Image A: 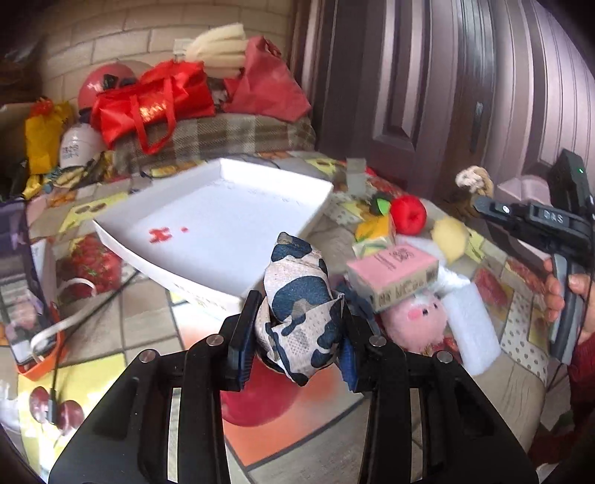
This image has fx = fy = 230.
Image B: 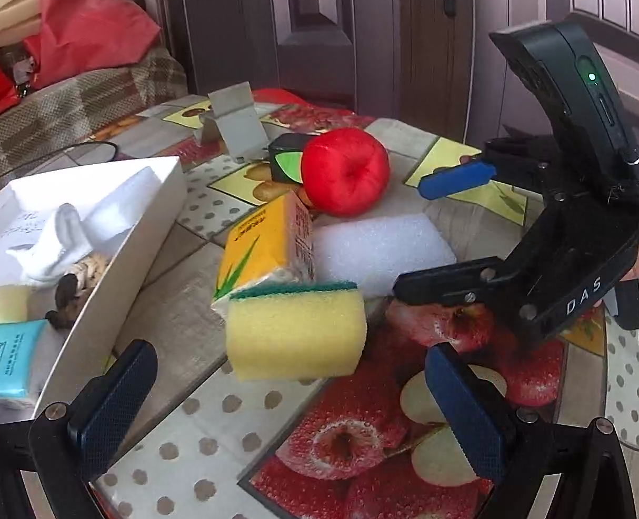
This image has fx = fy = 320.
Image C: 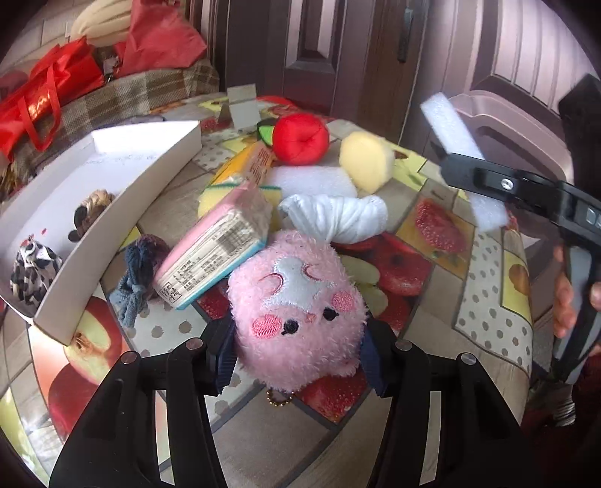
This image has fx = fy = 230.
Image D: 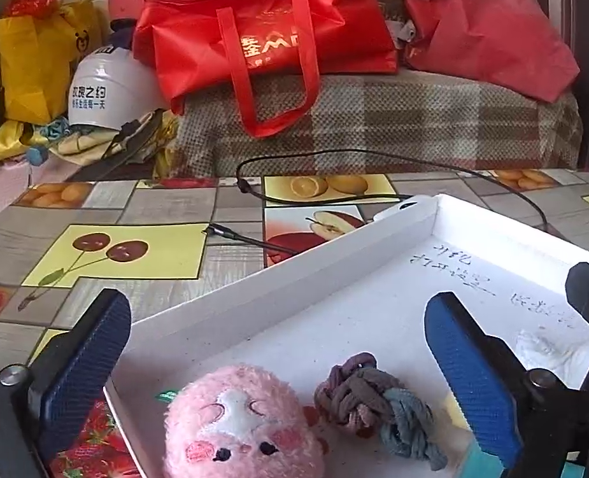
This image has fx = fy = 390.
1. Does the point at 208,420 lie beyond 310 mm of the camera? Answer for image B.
no
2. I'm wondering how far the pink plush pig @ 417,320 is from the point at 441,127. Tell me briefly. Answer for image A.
roughly 695 mm
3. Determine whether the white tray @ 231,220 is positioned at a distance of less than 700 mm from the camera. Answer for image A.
yes
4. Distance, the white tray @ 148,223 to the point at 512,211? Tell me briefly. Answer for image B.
Around 294 mm, point to point.
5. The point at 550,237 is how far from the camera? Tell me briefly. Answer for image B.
It's roughly 116 mm from the lens.
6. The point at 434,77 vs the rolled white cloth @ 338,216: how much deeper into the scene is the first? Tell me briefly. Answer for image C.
by 231 mm
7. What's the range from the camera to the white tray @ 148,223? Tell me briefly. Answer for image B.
Around 194 mm.
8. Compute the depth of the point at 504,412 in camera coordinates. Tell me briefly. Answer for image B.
The camera is 69 mm from the point at 504,412.
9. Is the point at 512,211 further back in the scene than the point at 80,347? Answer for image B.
yes
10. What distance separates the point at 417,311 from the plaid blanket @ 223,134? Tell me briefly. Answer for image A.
Somewhere around 734 mm.
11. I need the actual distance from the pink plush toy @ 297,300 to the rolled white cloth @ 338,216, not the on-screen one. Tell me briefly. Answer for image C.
Straight line: 84 mm.
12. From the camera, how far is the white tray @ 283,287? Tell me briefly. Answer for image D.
It's 238 mm away.
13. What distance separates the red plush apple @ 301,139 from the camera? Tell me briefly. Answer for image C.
That's 239 mm.
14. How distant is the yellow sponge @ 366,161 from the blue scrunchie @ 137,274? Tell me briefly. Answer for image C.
218 mm or so.
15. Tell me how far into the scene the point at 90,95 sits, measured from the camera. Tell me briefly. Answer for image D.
About 605 mm.
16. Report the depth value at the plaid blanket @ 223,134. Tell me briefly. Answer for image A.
Estimated at 669 mm.
